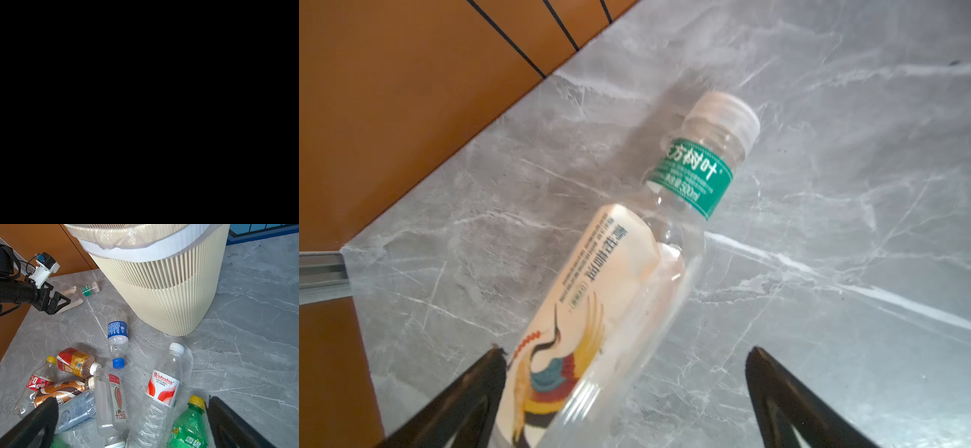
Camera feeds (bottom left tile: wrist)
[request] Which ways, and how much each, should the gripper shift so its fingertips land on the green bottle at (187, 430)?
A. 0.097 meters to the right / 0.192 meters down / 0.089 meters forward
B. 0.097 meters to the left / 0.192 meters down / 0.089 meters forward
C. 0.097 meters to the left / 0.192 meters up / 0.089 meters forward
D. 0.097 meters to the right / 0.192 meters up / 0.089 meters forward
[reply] A.
